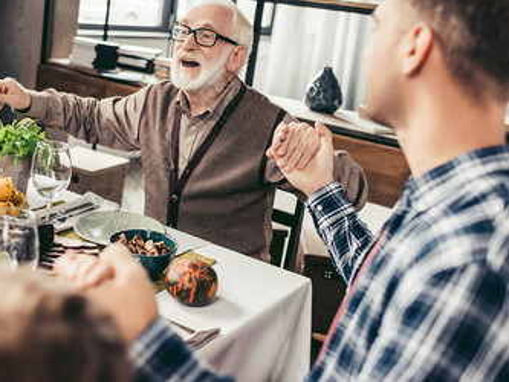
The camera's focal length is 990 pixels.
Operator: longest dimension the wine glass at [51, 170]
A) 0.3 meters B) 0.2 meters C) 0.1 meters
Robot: B)
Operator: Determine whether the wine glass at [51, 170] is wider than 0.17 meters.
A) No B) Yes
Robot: A)
